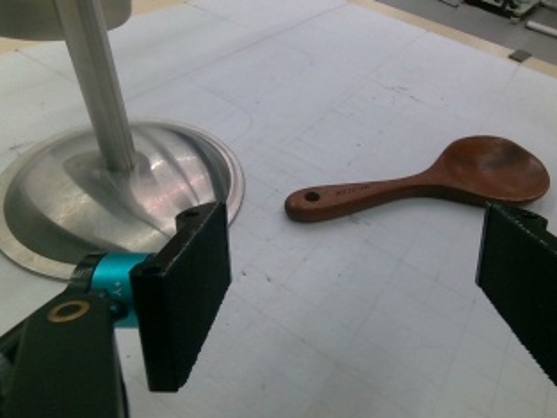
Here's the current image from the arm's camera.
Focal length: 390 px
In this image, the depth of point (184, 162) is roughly 28 centimeters.
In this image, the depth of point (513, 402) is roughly 18 centimeters.
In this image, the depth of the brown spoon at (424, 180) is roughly 27 centimeters.
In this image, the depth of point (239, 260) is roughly 23 centimeters.
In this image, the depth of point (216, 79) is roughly 36 centimeters.
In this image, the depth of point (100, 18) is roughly 19 centimeters.
